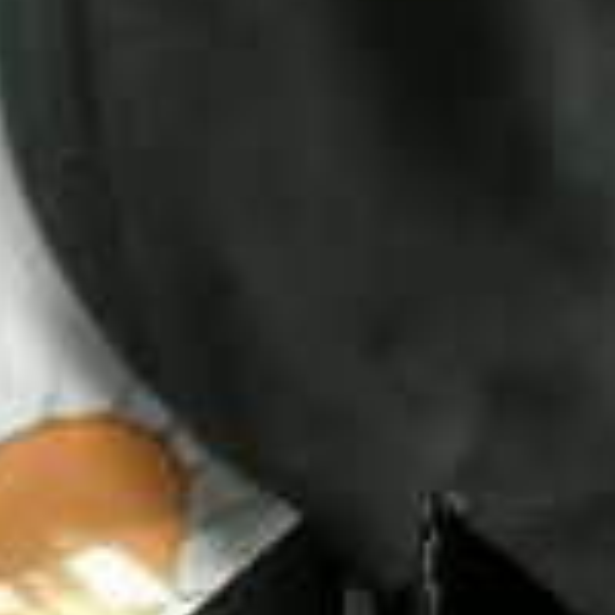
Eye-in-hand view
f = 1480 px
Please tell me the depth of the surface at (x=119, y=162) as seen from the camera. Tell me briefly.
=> From where the picture was taken, the surface at (x=119, y=162) is about 135 mm away.
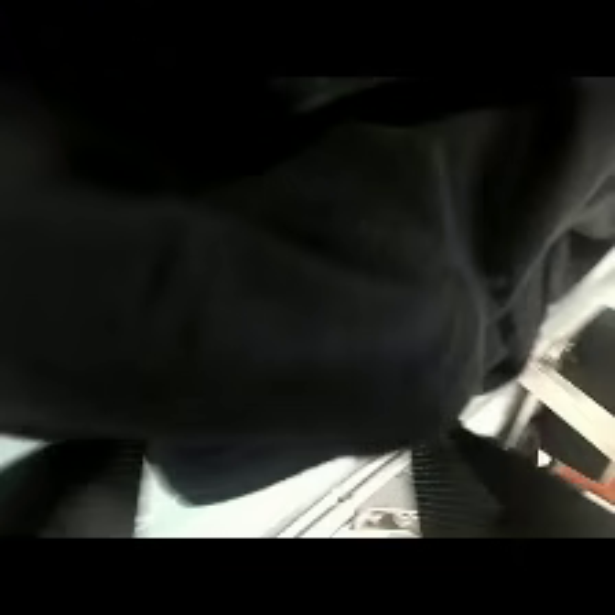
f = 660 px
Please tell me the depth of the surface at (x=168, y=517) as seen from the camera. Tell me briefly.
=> From where the picture was taken, the surface at (x=168, y=517) is about 242 mm away.
